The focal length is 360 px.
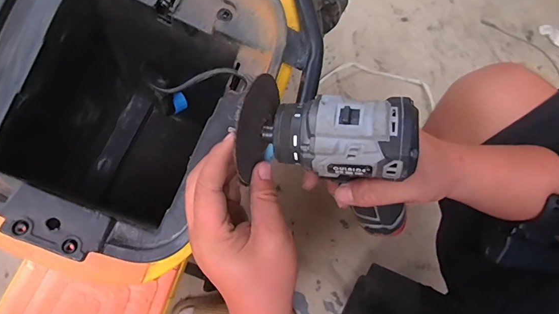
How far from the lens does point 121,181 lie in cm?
64.1

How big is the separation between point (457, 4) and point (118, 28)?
989 mm

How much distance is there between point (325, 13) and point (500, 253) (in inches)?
15.30

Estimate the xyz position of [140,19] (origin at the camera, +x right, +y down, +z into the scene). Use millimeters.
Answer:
(-143, -142, 364)

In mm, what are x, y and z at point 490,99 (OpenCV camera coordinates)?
(250, -69, 424)

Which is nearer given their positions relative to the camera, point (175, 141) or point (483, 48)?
point (175, 141)

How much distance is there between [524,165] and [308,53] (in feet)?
0.726

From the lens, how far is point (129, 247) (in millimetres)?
329

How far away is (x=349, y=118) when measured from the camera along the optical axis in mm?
245

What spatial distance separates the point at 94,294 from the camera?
1.971 ft

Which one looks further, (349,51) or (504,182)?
(349,51)

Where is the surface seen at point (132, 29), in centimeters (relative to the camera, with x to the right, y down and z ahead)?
(-16.4, -14.3, 39.7)

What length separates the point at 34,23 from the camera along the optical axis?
323 mm

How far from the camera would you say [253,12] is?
0.338m

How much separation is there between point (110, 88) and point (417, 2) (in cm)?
89.4

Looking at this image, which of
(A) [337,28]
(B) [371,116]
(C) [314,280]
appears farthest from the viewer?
(A) [337,28]

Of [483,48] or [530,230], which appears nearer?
[530,230]

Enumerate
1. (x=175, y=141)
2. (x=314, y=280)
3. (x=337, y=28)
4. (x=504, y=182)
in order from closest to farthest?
(x=504, y=182) < (x=175, y=141) < (x=314, y=280) < (x=337, y=28)

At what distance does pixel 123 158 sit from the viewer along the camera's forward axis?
0.613 m

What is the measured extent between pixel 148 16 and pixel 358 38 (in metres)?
0.747

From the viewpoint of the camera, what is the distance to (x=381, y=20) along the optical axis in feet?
3.332

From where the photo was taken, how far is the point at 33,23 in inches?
12.74

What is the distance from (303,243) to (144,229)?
1.889 feet
